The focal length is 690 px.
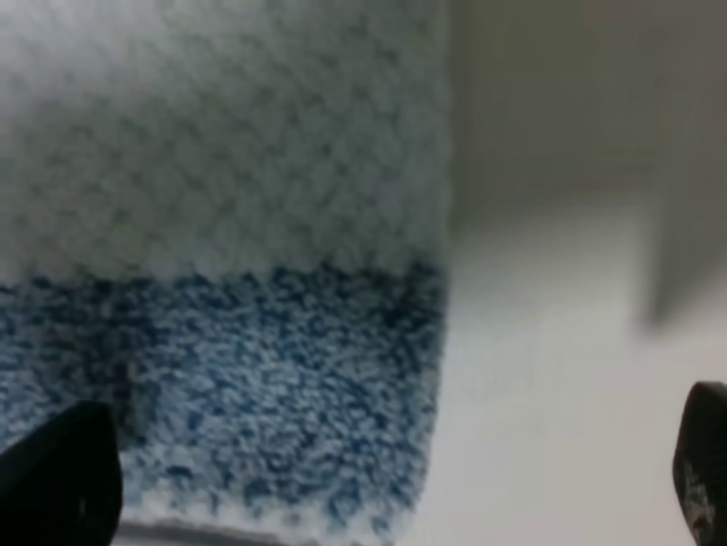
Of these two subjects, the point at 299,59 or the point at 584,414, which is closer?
the point at 299,59

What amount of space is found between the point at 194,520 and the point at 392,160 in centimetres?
8.1

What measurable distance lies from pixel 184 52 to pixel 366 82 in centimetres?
3.1

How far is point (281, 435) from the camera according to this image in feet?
0.44

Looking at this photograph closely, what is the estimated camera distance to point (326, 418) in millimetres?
133

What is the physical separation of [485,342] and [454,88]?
5.0 cm

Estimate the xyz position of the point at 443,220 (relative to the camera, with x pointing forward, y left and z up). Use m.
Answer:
(0.128, -0.015, 0.009)

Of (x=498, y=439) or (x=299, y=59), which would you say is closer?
(x=299, y=59)

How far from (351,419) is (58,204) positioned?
0.07m

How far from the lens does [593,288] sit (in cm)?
13.5

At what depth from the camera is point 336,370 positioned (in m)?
0.13

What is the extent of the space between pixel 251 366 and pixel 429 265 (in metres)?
0.04

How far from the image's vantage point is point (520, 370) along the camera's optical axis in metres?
0.14

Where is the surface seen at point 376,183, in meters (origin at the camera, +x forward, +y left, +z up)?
(0.124, -0.002, 0.016)

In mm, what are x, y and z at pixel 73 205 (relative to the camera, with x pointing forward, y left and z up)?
(124, 52, 12)

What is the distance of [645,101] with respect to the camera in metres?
0.12

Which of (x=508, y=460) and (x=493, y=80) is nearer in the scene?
(x=493, y=80)

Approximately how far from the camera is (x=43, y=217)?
12.5 centimetres

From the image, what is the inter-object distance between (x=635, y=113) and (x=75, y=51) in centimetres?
9.7

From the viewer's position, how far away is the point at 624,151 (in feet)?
0.42

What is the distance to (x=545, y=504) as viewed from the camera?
0.501 feet
